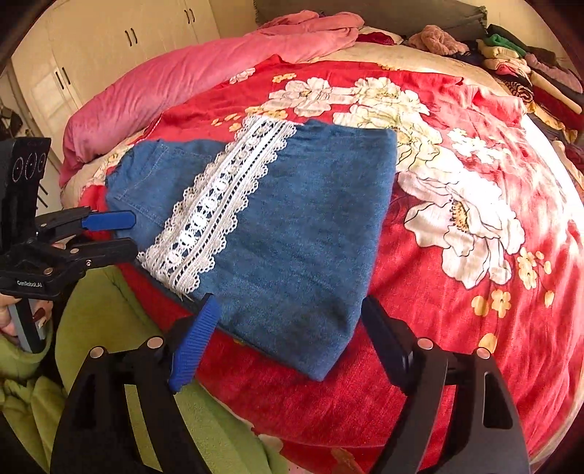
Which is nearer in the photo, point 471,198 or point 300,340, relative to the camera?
point 300,340

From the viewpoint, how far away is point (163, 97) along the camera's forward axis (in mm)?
460

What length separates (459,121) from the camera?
0.854ft

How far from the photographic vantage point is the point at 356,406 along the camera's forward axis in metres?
0.108

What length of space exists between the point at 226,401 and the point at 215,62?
0.757 m

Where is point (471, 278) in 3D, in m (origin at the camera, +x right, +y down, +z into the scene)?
(0.137, 0.029, 0.127)

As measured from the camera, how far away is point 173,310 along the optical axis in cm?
17.2

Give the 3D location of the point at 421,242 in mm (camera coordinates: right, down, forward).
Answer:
(102, 2, 153)

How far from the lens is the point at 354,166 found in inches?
7.24

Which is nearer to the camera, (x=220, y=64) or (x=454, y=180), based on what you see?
(x=454, y=180)

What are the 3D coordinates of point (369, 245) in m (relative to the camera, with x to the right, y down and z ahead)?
(0.054, 0.004, 0.147)

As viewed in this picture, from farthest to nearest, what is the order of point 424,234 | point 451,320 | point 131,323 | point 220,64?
point 220,64 > point 131,323 > point 424,234 > point 451,320

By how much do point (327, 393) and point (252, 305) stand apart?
77 mm

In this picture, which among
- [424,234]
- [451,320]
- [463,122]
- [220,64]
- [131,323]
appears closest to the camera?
[451,320]

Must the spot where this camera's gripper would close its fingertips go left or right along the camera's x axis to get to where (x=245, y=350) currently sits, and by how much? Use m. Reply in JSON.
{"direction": "left", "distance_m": 0.032}

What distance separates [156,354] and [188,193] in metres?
0.180

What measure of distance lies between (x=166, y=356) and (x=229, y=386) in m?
0.105

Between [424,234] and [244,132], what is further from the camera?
[244,132]

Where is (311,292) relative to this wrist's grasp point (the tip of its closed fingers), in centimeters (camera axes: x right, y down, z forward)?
(1.3, -0.3, 1.0)

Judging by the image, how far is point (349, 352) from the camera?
0.124 m

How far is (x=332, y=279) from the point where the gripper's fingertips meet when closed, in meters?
0.031

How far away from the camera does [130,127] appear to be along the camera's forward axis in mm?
462

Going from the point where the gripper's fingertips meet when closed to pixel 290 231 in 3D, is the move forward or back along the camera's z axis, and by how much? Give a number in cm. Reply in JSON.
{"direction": "forward", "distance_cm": 3.3}

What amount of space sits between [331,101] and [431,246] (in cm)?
27.9

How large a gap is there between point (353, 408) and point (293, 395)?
0.041 meters

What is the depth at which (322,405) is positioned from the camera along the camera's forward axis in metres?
0.115

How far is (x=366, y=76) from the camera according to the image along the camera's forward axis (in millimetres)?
349
